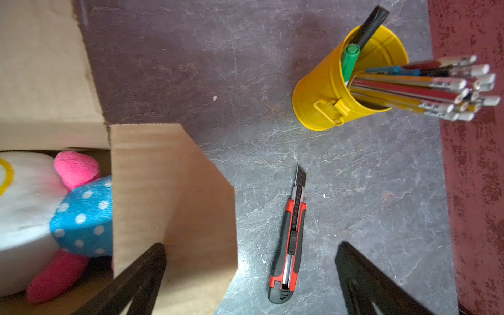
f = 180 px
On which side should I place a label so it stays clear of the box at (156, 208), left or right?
right
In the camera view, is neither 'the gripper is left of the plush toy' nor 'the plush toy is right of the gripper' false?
no
